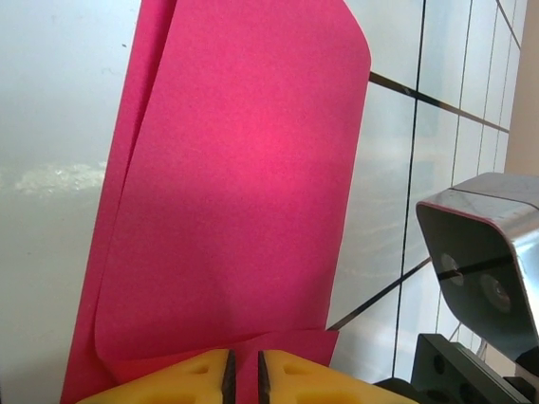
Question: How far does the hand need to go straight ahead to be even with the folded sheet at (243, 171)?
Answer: For the fingertips to be even with the folded sheet at (243, 171), the arm must advance 2.6 cm.

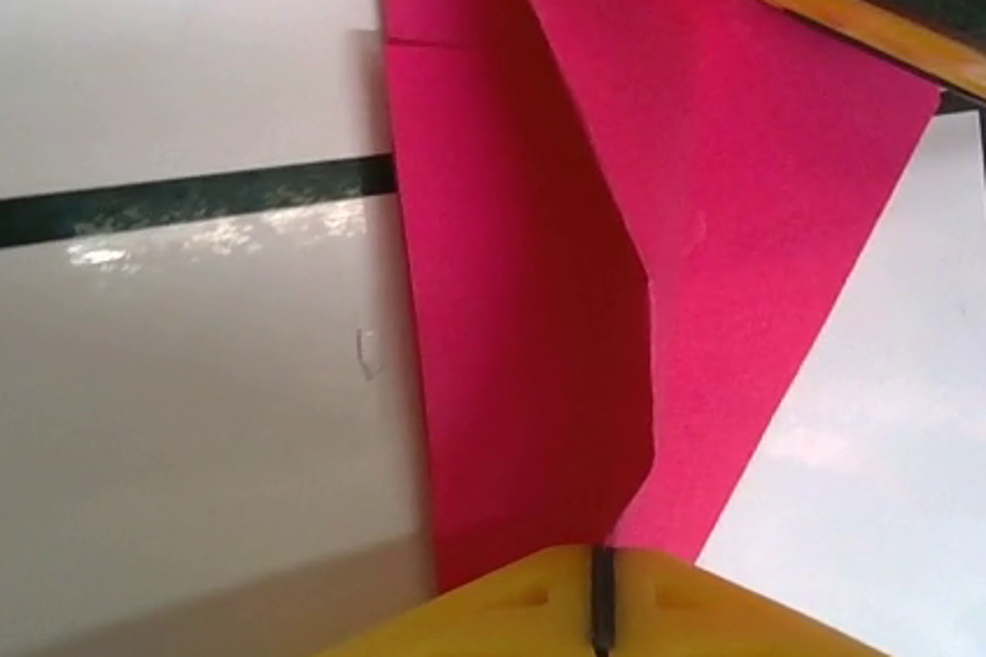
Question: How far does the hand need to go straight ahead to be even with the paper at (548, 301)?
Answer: For the fingertips to be even with the paper at (548, 301), the arm must advance 2.0 cm.

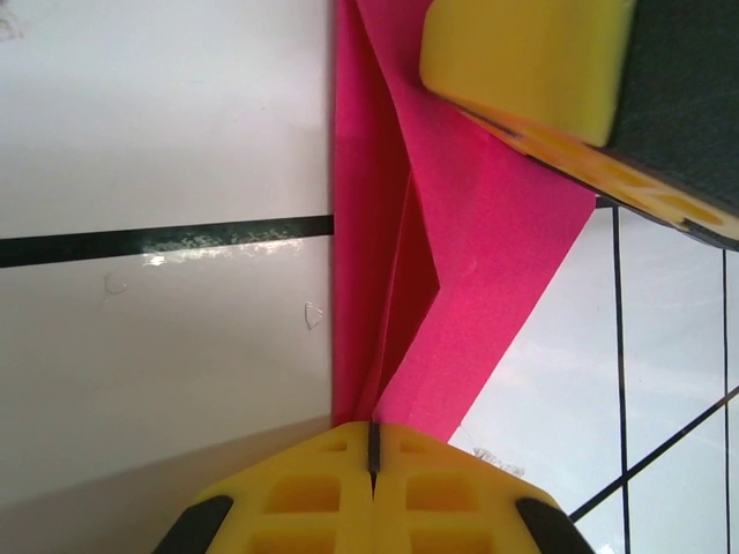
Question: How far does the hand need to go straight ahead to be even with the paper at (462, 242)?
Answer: For the fingertips to be even with the paper at (462, 242), the arm must advance 3.1 cm.

